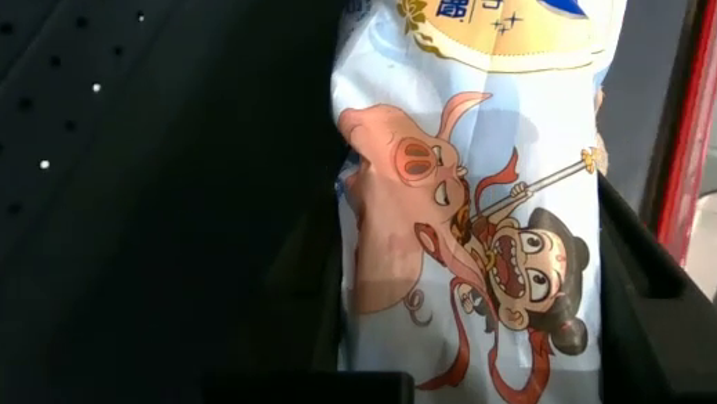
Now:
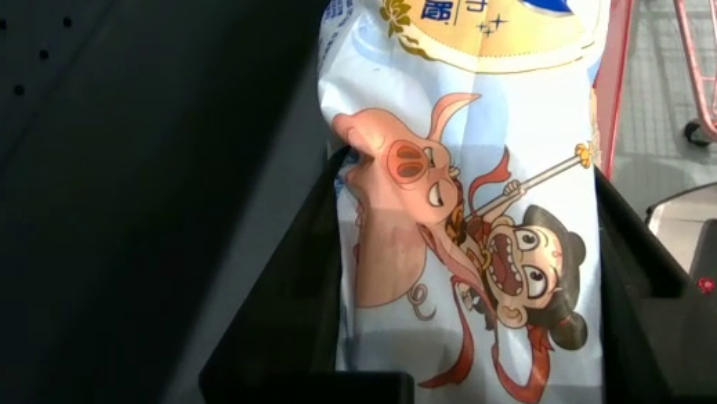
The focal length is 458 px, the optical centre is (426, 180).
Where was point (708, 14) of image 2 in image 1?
out of view
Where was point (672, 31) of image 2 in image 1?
out of view
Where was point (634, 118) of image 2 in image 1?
hidden
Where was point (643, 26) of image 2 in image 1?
hidden
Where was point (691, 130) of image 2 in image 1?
out of view
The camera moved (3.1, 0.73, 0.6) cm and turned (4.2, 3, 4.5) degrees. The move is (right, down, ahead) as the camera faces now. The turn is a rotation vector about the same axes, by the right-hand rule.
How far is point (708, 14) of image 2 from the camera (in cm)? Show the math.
Same point in image 1: out of view, so can't triangulate
Depth by eye ≈ 122.9 cm
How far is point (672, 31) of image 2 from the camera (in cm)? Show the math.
Same point in image 1: out of view, so can't triangulate
Depth by eye ≈ 122.6 cm
